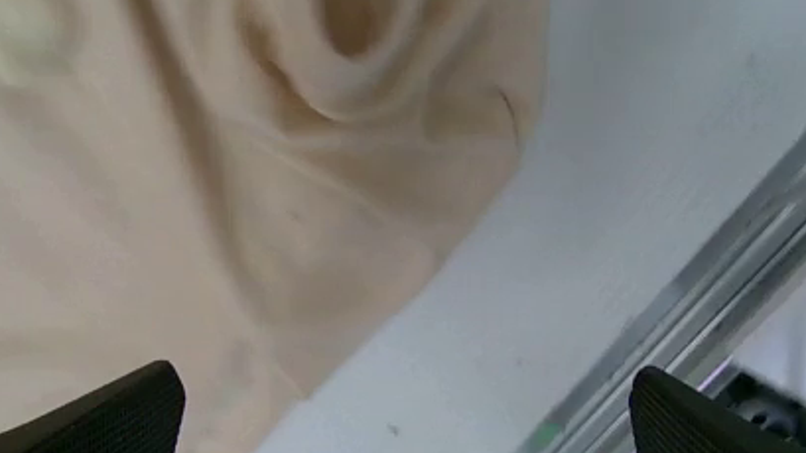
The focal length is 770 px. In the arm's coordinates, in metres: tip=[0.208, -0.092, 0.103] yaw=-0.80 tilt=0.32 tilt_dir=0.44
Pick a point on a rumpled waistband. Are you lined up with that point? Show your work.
Rumpled waistband: at (201, 103)
Spot straight below the gripper: (381, 164)
Gap right in the picture ≈ -0.049 m
Gap up in the picture ≈ 0.021 m
Picture right, in the arm's axes = (cos(yaw), sin(yaw)) = (cos(-0.80), sin(-0.80)) = (0.697, -0.717)
Picture up, in the arm's axes = (-sin(yaw), cos(yaw)) = (0.717, 0.697)
Move = gap right * picture right + gap up * picture up = -0.049 * (0.697, -0.717) + 0.021 * (0.717, 0.697) = (-0.019, 0.050) m
New position = tip + move = (0.208, -0.092) + (-0.019, 0.050) = (0.189, -0.042) m
Length of the move = sqrt((-0.019)^2 + 0.050^2) = 0.053 m
Lined up (within 0.02 m)? 0.053 >= 0.02, so no
